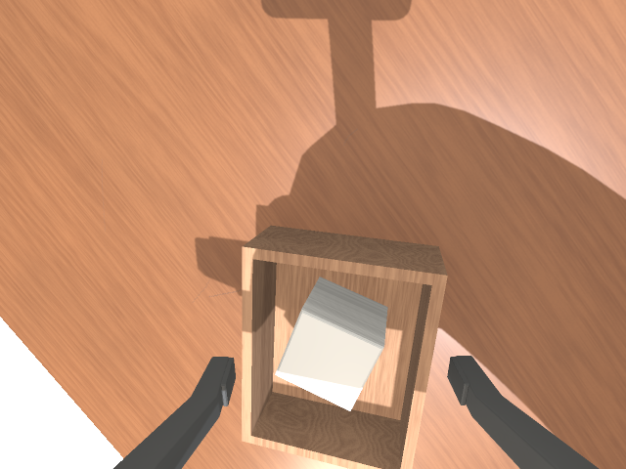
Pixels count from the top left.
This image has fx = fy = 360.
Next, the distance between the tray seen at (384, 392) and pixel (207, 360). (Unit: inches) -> 3.7 inches
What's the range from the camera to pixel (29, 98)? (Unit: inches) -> 6.9 inches
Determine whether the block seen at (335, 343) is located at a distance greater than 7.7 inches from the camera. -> no
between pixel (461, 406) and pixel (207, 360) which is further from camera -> pixel (207, 360)
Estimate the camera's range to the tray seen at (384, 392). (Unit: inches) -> 6.8 inches
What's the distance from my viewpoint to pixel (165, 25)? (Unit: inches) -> 5.9 inches
